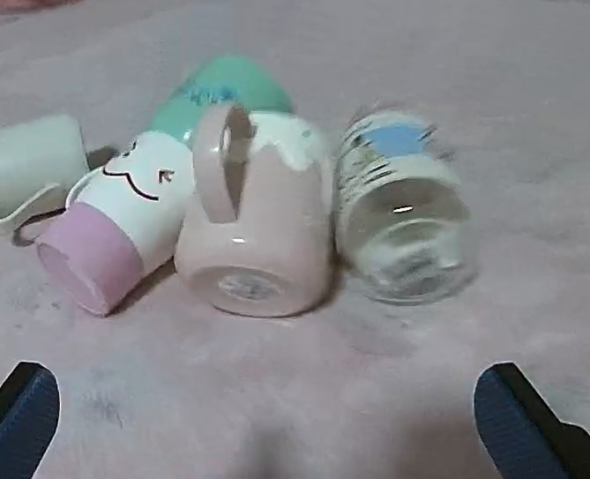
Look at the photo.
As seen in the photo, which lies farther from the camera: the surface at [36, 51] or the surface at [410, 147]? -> surface at [36, 51]
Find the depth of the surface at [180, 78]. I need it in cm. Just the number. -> 56.1
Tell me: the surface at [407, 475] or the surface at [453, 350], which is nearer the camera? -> surface at [407, 475]
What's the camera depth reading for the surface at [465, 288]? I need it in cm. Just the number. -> 31.4
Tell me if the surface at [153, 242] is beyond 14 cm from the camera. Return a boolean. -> true
